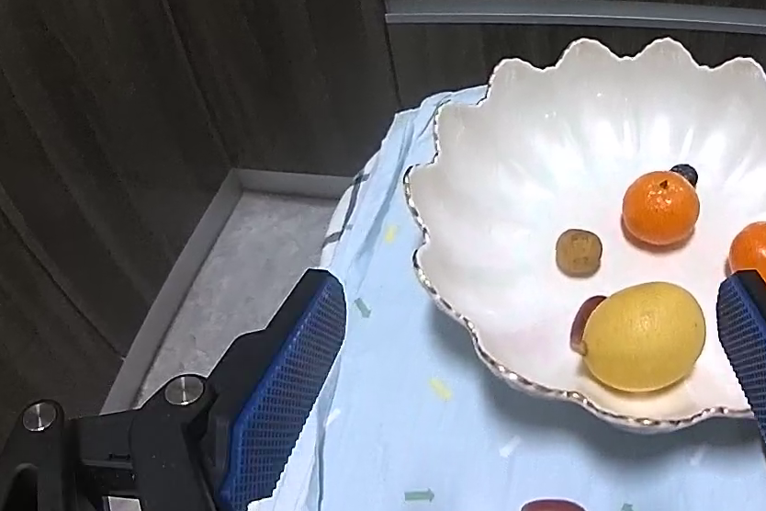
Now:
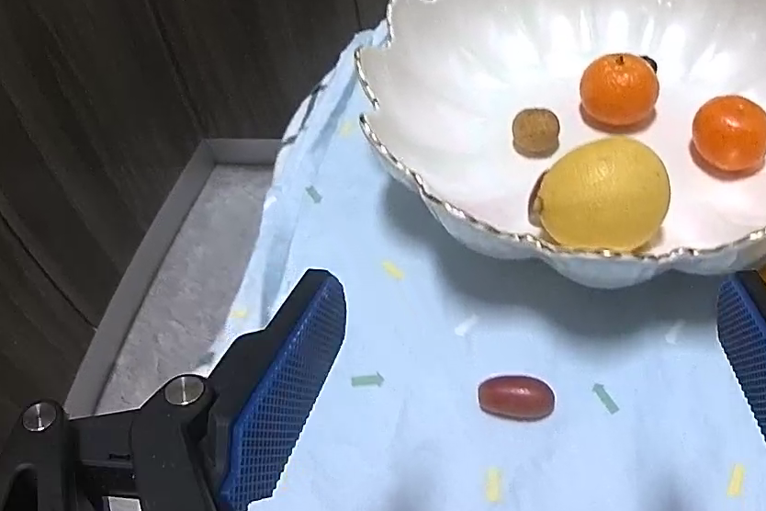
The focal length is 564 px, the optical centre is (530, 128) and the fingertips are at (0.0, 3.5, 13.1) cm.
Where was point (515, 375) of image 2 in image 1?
[554, 499]
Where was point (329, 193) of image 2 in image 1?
[377, 307]
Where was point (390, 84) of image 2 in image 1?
[437, 203]
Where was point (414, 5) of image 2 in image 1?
[460, 114]
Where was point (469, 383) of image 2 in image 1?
[512, 503]
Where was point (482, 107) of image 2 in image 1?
[527, 216]
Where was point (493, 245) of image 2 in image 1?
[539, 393]
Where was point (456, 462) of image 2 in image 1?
out of view
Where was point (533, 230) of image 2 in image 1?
[574, 357]
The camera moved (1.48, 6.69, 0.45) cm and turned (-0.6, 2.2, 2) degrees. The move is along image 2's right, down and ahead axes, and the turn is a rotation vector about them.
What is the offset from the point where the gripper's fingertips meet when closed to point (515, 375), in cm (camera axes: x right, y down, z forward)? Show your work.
Match in image 1: (554, 499)
Lens distortion: too large to triangulate
Depth by eye: about 21.5 cm
Right of the camera: about -0.6 cm
Down from the camera: about 10.1 cm
From the fingertips = (right, down, depth) - fingertips = (-0.6, 10.1, 21.5) - (0.0, 3.5, 13.1) = (-0.6, 6.6, 8.4) cm
Would the fingertips close on that exact spot? no
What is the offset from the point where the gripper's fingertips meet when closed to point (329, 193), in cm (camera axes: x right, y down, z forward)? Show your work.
Match in image 1: (377, 307)
Lens distortion: too large to triangulate
Depth by eye: about 30.0 cm
Right of the camera: about -11.3 cm
Down from the camera: about 3.6 cm
From the fingertips = (right, down, depth) - fingertips = (-11.3, 3.6, 30.0) - (0.0, 3.5, 13.1) = (-11.3, 0.1, 16.9) cm
Would the fingertips close on that exact spot? no
